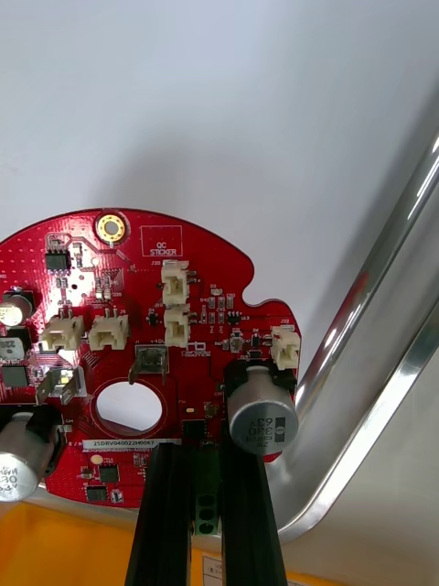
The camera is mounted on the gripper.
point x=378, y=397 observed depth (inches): 5.2
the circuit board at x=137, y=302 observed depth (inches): 3.6
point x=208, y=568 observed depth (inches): 7.4
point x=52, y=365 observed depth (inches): 3.8
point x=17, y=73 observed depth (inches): 4.8
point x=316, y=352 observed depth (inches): 6.2
